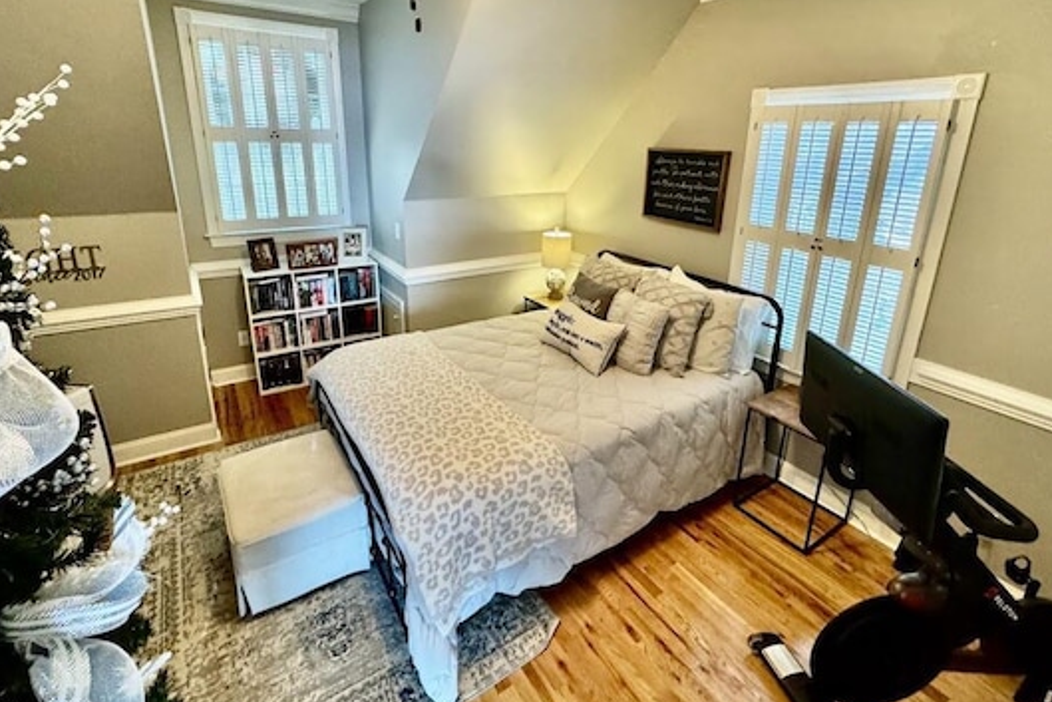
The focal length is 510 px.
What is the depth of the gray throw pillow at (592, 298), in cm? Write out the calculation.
Edge pixels: (570, 287), (610, 304)
Physical size: about 24.8 cm
Apparent size = sqrt((610 - 570)^2 + (304 - 287)^2) = 43 px
Distance from the camera = focal length * physical size / apparent size = 510 * 24.8 / 43 = 294.1 cm
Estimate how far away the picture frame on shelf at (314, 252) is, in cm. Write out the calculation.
Edge pixels: (285, 256), (337, 251)
Physical size: about 38.2 cm
Apparent size = sqrt((337 - 285)^2 + (256 - 251)^2) = 52 px
Distance from the camera = focal length * physical size / apparent size = 510 * 38.2 / 52 = 374.7 cm
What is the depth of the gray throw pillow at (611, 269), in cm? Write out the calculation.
Edge pixels: (583, 260), (637, 283)
Physical size: about 35.0 cm
Apparent size = sqrt((637 - 583)^2 + (283 - 260)^2) = 59 px
Distance from the camera = focal length * physical size / apparent size = 510 * 35.0 / 59 = 302.5 cm
